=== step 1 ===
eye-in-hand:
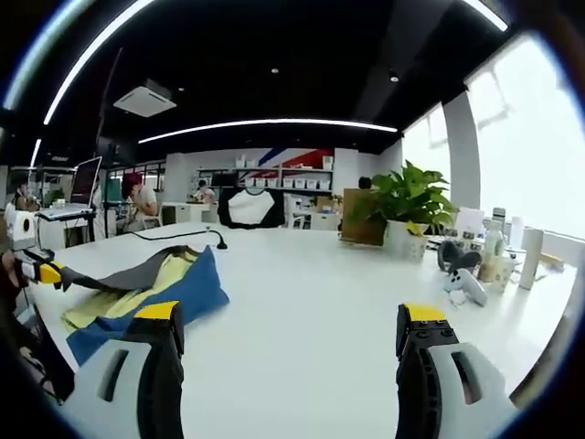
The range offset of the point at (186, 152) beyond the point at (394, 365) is 5.3 meters.
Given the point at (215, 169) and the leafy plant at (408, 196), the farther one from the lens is the point at (215, 169).
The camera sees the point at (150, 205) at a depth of 1.9 meters.
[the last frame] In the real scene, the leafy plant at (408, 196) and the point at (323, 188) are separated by 4.7 meters, point to point.
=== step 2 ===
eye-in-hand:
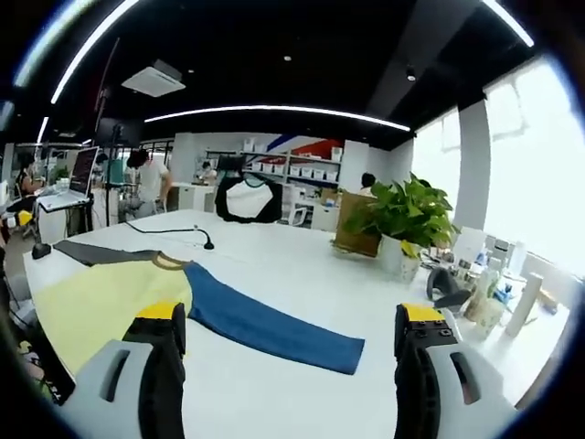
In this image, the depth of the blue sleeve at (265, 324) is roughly 0.3 meters.
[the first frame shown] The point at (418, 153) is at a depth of 3.0 meters.
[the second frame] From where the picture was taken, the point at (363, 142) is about 4.9 meters away.
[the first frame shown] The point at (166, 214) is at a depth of 3.3 meters.
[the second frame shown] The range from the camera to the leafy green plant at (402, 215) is 0.6 meters.
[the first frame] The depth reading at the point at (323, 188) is 5.2 meters.
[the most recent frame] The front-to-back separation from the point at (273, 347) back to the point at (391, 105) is 2.5 meters.
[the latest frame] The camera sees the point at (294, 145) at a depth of 5.3 meters.
